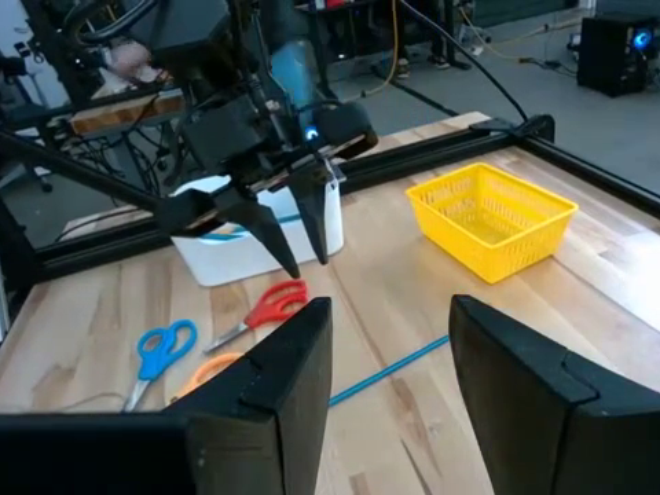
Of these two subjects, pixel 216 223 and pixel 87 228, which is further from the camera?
pixel 87 228

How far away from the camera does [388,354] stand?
0.391 metres

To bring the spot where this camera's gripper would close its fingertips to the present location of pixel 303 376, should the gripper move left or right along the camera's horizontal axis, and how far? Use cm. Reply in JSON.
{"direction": "left", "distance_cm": 2.2}

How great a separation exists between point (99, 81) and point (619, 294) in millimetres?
1810

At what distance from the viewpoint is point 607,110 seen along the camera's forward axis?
2.843 meters

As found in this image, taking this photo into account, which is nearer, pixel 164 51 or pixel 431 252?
pixel 164 51

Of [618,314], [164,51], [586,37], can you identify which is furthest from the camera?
[586,37]

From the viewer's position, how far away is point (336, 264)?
1.707ft

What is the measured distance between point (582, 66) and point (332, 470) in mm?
3733

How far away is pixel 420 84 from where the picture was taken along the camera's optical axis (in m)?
4.088

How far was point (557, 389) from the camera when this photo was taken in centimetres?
6.3

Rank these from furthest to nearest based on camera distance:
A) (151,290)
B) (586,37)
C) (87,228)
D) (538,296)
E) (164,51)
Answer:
(586,37)
(87,228)
(151,290)
(538,296)
(164,51)

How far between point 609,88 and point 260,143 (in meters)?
3.499

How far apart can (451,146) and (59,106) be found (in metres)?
1.440

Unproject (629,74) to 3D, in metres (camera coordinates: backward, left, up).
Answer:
(-2.895, -2.040, 1.176)

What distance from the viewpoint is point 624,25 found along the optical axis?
2756 mm

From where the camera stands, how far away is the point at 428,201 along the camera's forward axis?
0.524 metres

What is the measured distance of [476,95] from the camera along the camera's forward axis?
3.558 m

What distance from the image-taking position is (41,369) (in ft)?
1.524

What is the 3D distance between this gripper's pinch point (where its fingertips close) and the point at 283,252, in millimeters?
261

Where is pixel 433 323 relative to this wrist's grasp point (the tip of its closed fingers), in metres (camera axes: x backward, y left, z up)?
(-0.302, -0.079, -0.053)

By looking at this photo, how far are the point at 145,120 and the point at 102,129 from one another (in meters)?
0.139

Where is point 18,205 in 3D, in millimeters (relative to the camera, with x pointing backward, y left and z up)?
(-3059, 2046, 276)

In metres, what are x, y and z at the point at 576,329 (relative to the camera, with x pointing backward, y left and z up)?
(-0.370, -0.212, -0.070)

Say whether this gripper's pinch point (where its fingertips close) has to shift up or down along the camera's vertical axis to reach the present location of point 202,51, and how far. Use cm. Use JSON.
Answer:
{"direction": "up", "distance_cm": 14.6}

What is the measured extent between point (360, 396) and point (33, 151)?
465 mm

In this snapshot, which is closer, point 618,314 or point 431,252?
point 618,314
